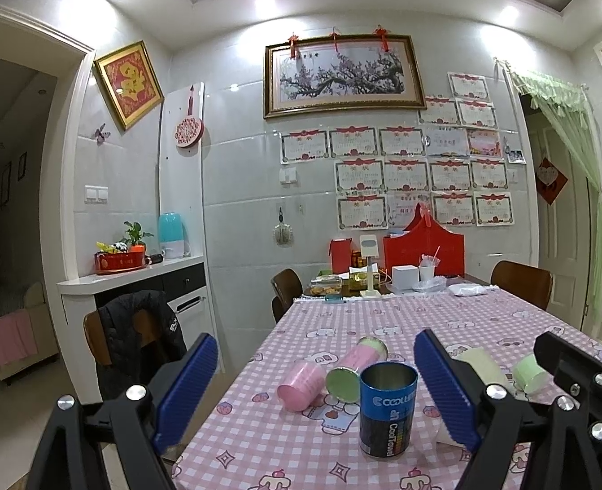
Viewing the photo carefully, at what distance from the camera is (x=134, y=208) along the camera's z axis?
144.6cm

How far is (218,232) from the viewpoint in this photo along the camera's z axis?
1665mm

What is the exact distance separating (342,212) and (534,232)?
4.193 feet

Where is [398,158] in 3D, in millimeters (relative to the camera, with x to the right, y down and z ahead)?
(543, -491, 1443)

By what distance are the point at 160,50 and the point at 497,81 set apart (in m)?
2.411

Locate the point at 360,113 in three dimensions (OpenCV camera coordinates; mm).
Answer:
(337, -770, 1462)

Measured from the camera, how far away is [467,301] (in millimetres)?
809

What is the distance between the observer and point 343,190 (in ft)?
4.964

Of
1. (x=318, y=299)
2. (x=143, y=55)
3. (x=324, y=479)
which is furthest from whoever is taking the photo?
(x=143, y=55)

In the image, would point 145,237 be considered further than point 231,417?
Yes

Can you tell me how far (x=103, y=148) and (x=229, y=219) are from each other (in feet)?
2.930

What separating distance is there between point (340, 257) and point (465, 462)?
1.198 meters

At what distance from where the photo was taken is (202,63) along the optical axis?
5.296ft

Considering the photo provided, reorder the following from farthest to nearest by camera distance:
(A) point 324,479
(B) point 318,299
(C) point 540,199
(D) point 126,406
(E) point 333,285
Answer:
1. (C) point 540,199
2. (E) point 333,285
3. (B) point 318,299
4. (A) point 324,479
5. (D) point 126,406

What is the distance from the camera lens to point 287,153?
5.102ft

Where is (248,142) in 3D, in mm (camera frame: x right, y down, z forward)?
(-324, -625, 1593)

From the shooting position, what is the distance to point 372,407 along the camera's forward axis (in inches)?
9.84

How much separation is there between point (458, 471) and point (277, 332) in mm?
568

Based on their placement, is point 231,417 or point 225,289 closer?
point 231,417

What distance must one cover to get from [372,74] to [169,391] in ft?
5.864

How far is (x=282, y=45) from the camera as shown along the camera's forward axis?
1.492 meters

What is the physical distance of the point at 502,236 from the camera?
135.2cm

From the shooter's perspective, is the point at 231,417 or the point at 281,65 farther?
the point at 281,65
